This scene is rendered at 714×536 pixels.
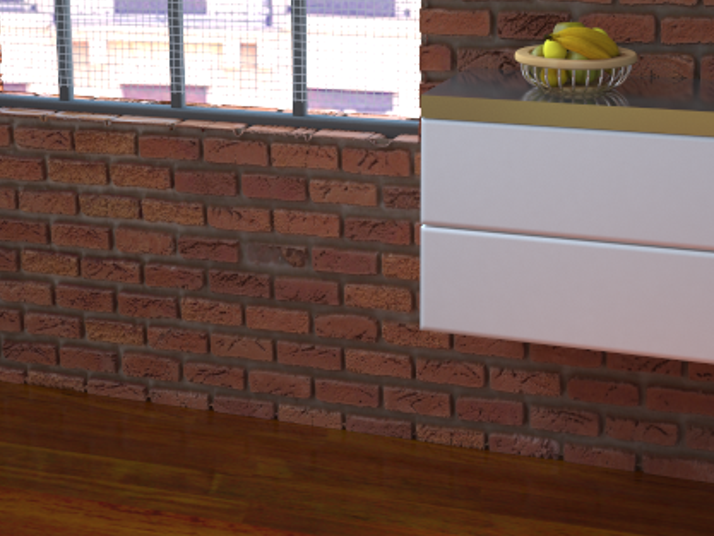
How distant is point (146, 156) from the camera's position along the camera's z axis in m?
3.51

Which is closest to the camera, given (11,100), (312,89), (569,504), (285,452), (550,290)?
(550,290)

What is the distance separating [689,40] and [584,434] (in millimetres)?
893

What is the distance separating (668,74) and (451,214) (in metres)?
0.55

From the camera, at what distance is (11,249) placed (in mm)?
3732

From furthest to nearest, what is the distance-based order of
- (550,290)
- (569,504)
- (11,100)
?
1. (11,100)
2. (569,504)
3. (550,290)

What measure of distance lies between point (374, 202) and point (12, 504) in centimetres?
100

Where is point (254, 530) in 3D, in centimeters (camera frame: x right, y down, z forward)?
(-21, 52, 305)

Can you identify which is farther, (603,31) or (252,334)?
(252,334)

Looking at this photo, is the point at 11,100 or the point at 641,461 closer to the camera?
the point at 641,461

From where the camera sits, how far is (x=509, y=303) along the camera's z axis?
2.94 metres

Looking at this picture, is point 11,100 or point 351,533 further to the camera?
point 11,100

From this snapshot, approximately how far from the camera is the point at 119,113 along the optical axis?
11.8 feet

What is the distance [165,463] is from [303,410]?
1.23ft

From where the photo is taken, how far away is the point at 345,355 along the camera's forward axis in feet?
11.5

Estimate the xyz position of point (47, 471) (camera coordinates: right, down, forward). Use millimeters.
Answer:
(-678, 443, 3319)

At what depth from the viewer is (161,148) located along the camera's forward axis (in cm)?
349

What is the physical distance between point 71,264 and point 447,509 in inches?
45.2

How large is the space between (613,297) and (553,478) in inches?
22.8

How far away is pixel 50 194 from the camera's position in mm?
3635

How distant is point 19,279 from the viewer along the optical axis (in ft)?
12.3

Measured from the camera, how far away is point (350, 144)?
3.34 meters

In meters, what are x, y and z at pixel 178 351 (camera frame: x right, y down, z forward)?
(-0.43, 0.20, 3.65)
